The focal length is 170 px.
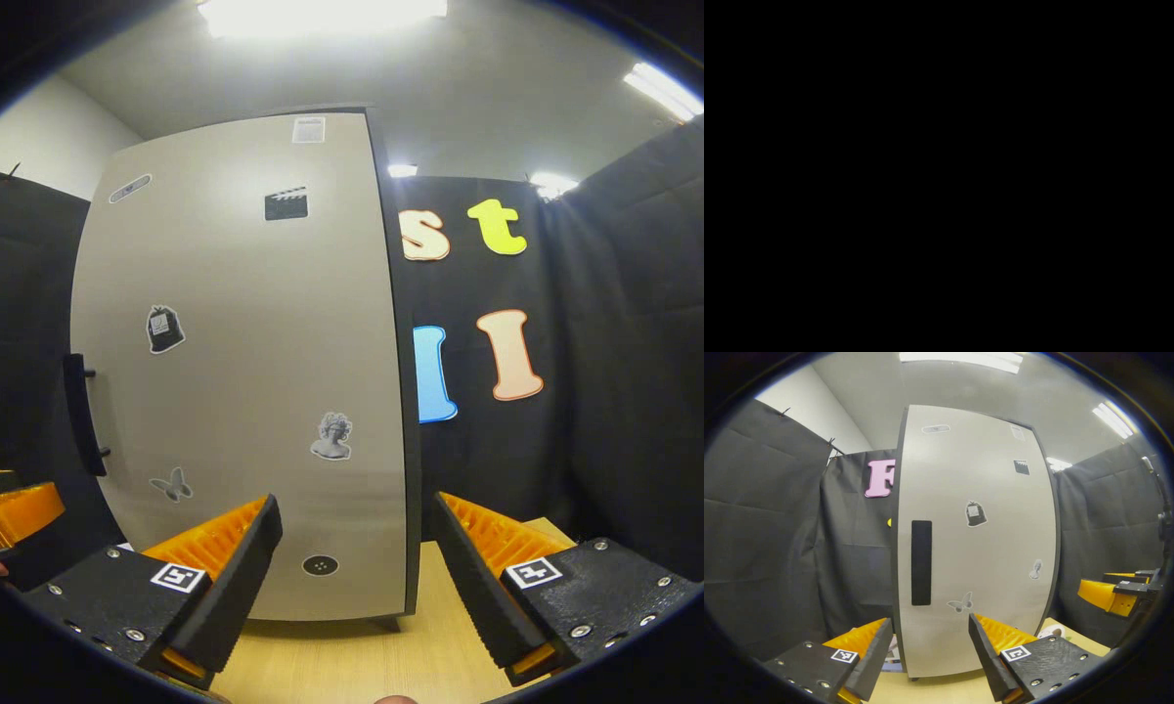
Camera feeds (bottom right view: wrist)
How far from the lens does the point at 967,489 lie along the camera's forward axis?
0.32 m

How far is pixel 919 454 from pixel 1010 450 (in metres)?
0.23

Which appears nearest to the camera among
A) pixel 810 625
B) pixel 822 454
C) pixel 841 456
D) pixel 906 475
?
pixel 906 475

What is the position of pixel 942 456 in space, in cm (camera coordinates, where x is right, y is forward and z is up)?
(1.1, 32.0, 17.4)

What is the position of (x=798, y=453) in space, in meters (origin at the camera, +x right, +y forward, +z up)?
(-0.880, 0.649, 0.567)

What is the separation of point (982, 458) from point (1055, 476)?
1011 mm

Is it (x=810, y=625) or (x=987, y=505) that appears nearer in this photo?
(x=987, y=505)

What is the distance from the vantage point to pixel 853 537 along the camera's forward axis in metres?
0.89

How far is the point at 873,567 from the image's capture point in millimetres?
867

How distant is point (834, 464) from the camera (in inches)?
39.69

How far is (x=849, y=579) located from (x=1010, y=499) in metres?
0.94

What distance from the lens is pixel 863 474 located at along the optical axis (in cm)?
102.5

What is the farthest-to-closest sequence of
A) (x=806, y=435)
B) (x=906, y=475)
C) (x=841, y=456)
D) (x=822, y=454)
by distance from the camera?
(x=841, y=456) > (x=822, y=454) > (x=806, y=435) > (x=906, y=475)

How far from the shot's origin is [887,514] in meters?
0.98

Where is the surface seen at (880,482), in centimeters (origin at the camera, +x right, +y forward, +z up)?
(-38.9, 102.1, 35.3)

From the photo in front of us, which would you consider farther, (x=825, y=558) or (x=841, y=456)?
(x=841, y=456)

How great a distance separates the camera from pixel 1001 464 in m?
0.33

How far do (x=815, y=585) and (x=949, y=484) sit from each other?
1.01m

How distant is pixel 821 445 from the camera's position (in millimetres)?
869

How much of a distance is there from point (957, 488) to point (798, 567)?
957mm

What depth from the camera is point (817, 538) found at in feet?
2.72

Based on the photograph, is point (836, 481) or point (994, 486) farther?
point (836, 481)

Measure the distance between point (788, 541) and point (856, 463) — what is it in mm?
800
